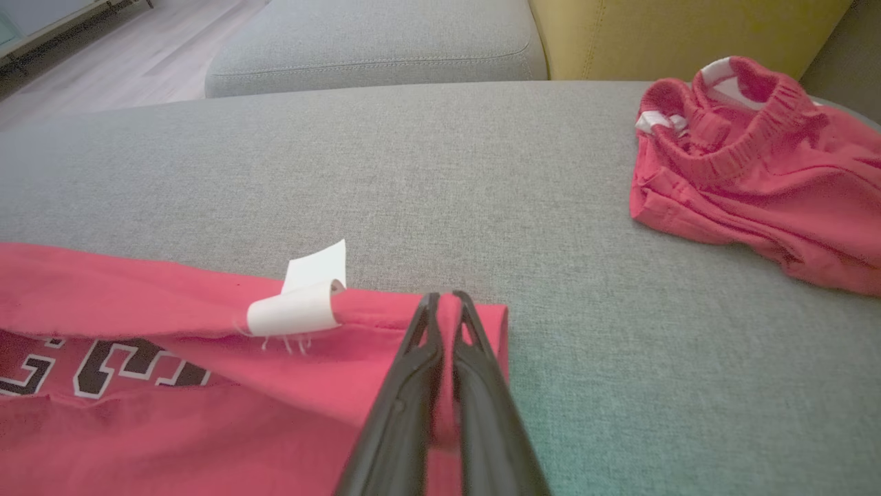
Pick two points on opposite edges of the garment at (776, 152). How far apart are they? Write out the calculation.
True size ≈ 8.7 cm
Opposite edges: (745, 242), (799, 87)
Size in pixels = √((799 − 745)² + (242 − 87)²) = 164 px
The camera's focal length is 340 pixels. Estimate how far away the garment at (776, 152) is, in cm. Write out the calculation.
Depth = focal length × true size ÷ size in pixels = 340 × 8.7 ÷ 164 = 18.0 cm
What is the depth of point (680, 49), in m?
0.40
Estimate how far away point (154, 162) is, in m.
0.28
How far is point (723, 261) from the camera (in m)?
0.18
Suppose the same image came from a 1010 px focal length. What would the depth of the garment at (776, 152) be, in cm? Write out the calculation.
Depth = focal length × true size ÷ size in pixels = 1010 × 8.7 ÷ 164 = 53.6 cm
